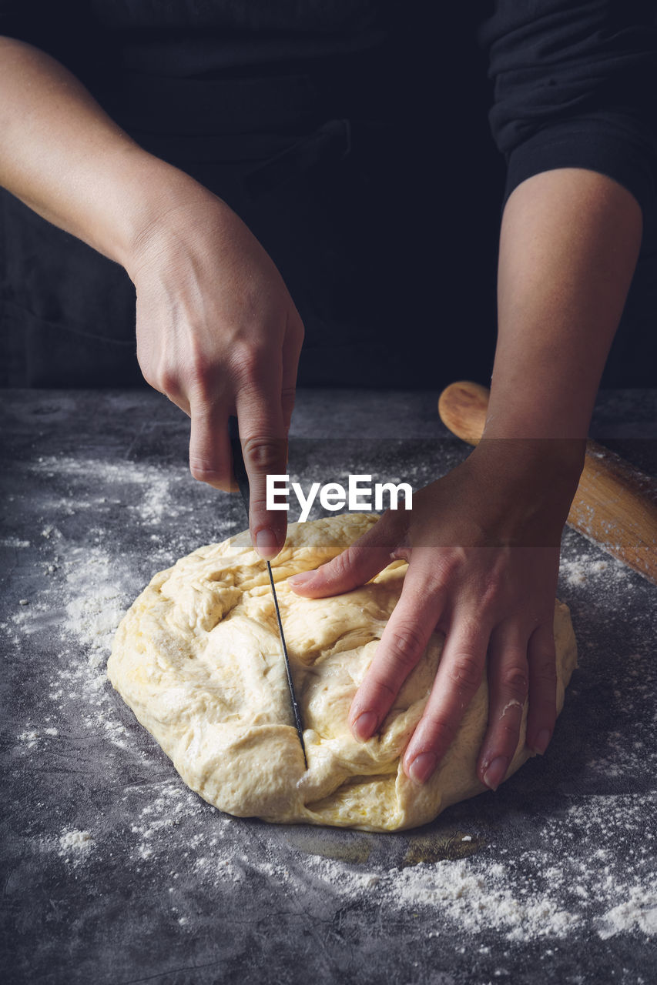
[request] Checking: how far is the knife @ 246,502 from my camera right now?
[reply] Roughly 54.9 cm.
